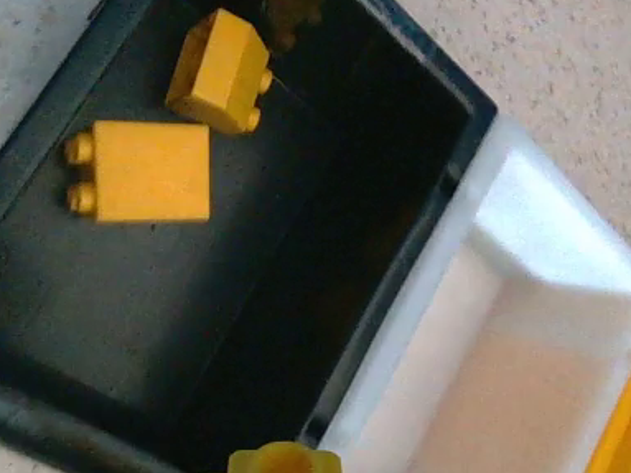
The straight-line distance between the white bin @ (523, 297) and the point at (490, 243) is 3.2 cm.
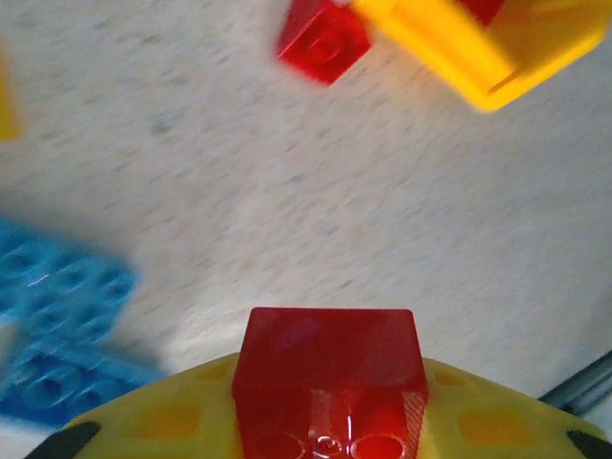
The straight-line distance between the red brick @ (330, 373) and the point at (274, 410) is 1.1 cm.
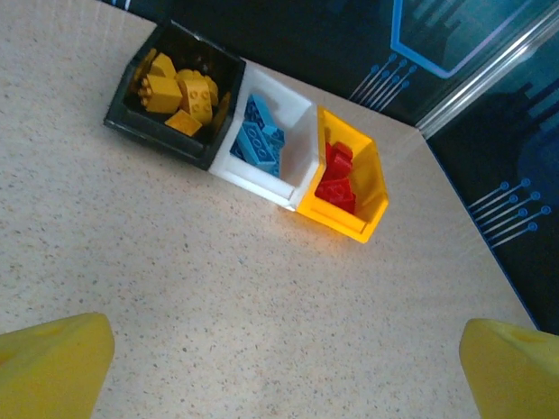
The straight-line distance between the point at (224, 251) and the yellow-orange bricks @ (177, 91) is 21.5 cm.
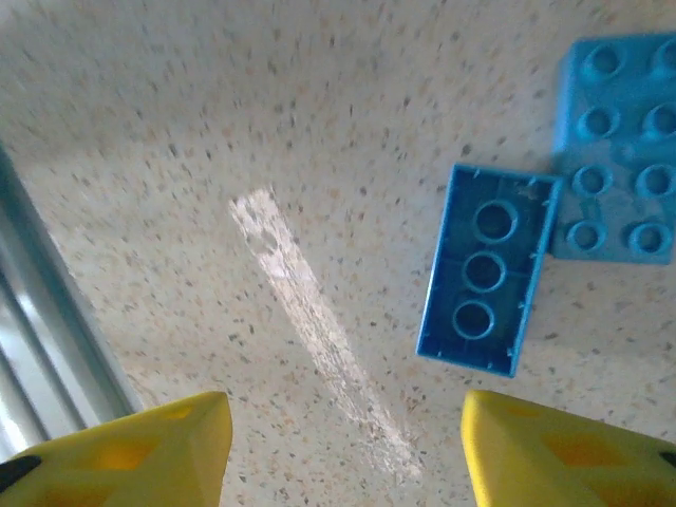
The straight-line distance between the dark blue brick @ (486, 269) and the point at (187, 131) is 13.5 cm.
